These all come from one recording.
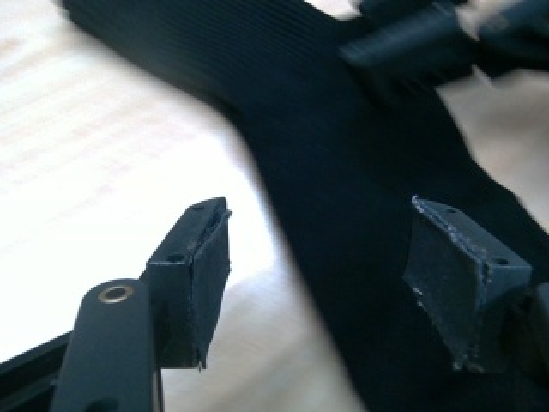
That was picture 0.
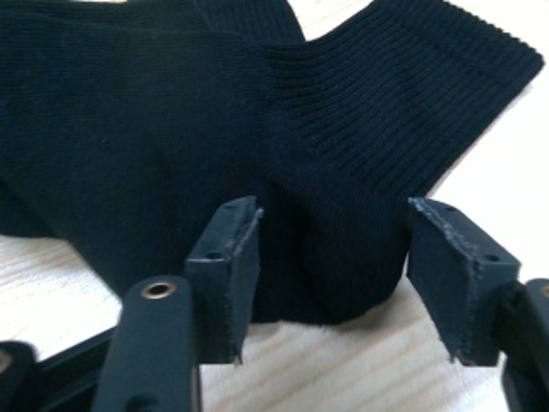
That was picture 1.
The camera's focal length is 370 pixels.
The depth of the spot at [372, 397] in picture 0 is 9.3 cm.
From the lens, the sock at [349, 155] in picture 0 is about 14.0 cm away.
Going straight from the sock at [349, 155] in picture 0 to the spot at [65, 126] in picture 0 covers 11.1 cm.
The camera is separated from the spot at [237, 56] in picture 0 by 17.1 cm.
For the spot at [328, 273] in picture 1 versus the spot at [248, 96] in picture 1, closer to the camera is the spot at [328, 273] in picture 1.
